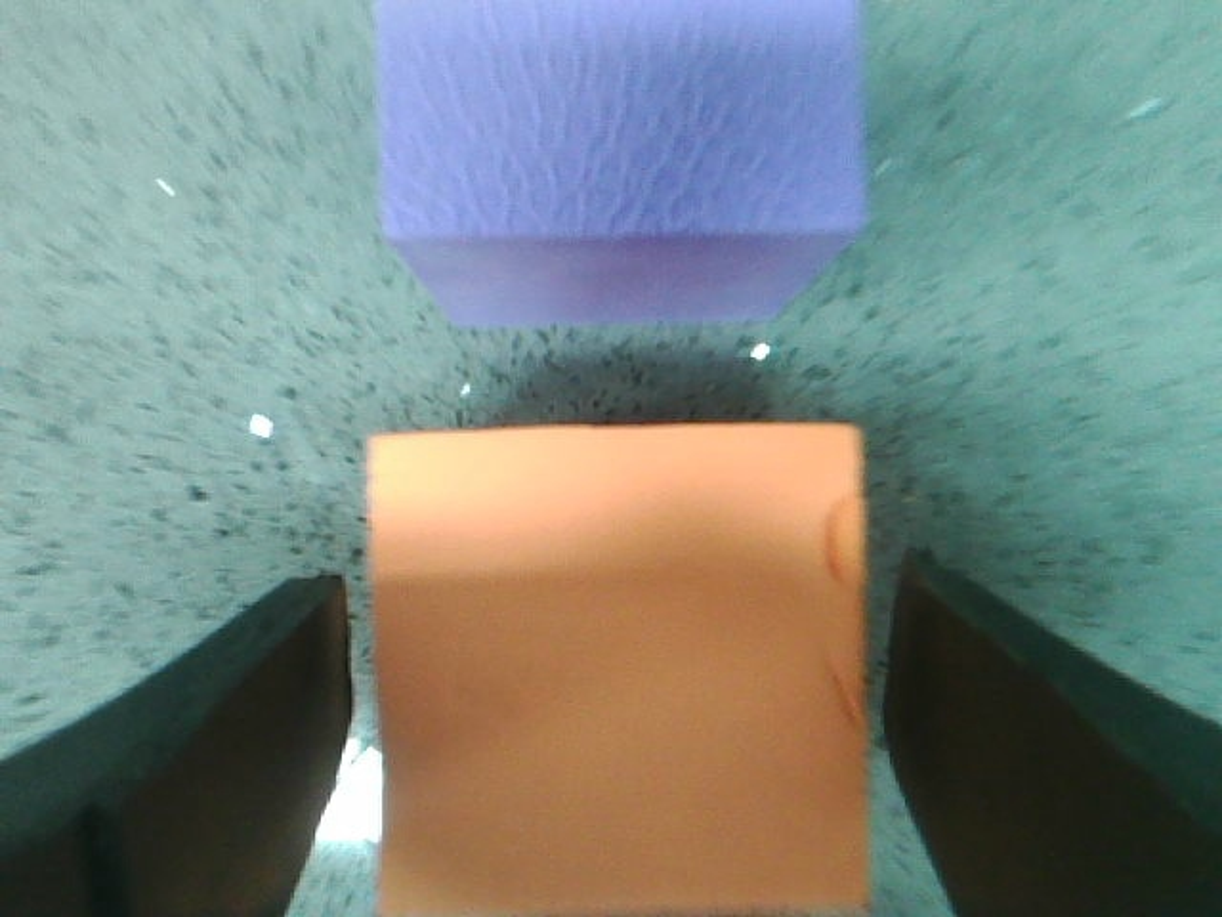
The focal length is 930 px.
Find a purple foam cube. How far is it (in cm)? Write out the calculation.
Position in the image: (600, 161)
Opposite edges: (382, 162), (862, 162)
Span in pixels = 862 − 382 = 480 px
Real span ≈ 6.1 cm
Distance from the camera = focal length × real span / span in pixels = 930 × 6.1 / 480 = 11.8 cm
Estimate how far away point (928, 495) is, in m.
0.18
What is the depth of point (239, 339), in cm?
17.6
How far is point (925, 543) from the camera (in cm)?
17.5
